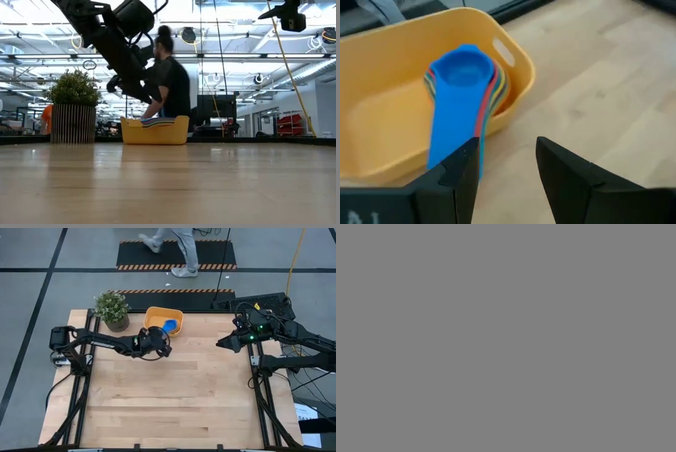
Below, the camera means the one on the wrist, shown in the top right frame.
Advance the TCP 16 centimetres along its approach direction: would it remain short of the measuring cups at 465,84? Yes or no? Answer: No
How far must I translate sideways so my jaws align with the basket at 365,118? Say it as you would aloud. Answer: Left by sixteen centimetres
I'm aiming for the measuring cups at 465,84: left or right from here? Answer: Left
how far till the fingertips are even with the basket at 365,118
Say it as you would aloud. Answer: Thirteen centimetres
